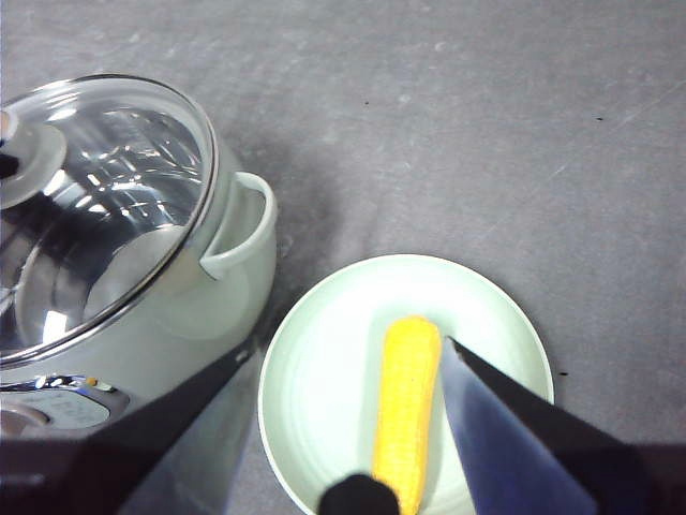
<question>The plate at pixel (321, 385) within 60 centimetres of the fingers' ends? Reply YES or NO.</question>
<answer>YES</answer>
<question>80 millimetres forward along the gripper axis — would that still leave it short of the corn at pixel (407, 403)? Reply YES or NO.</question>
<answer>YES</answer>
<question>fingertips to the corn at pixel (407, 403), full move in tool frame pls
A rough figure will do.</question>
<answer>Shift 4 centimetres right, 12 centimetres down and 14 centimetres forward.</answer>
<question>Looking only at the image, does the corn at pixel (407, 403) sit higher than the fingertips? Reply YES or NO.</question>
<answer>NO.</answer>
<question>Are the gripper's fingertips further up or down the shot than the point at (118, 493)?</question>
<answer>The gripper's fingertips are further up in the shot.</answer>
